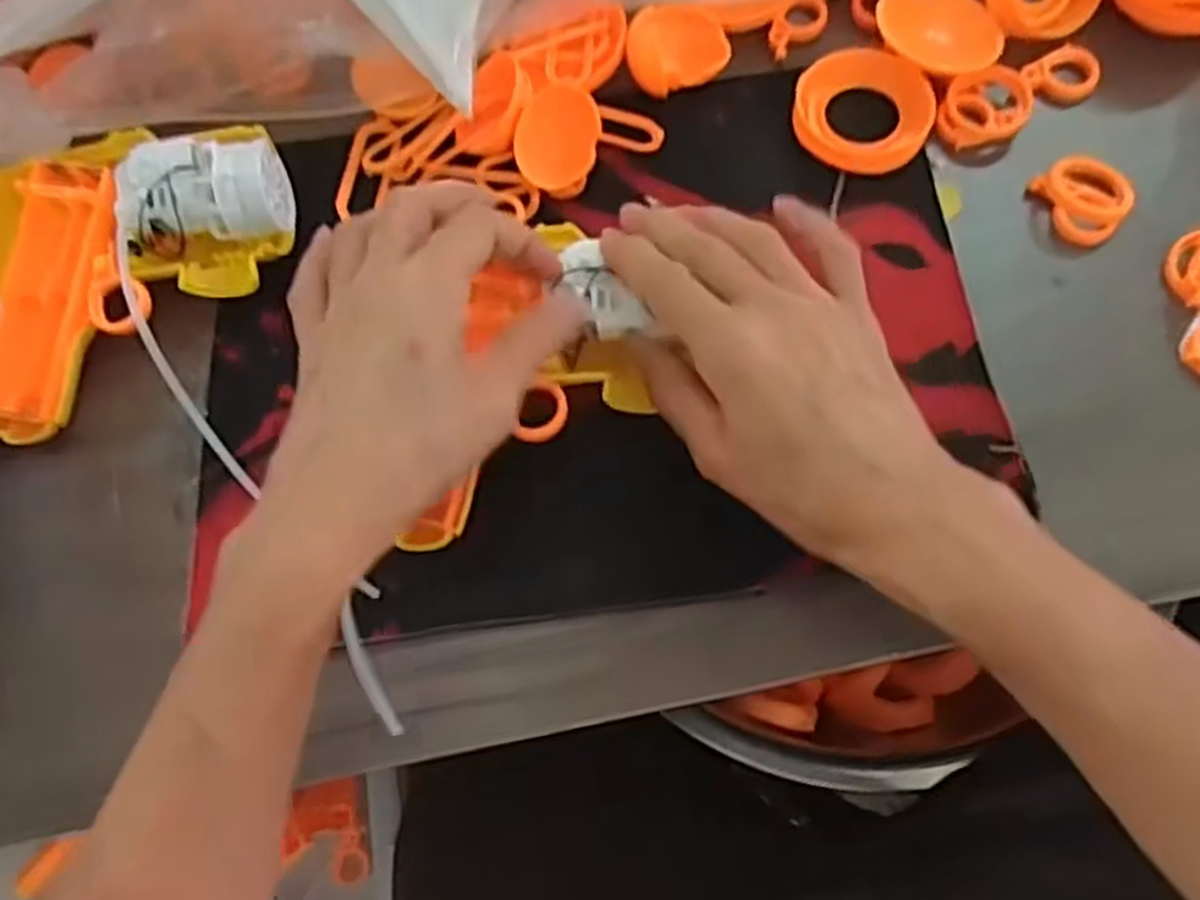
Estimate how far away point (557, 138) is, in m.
0.381
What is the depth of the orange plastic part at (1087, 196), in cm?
37.6
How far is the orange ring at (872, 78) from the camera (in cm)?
38.9
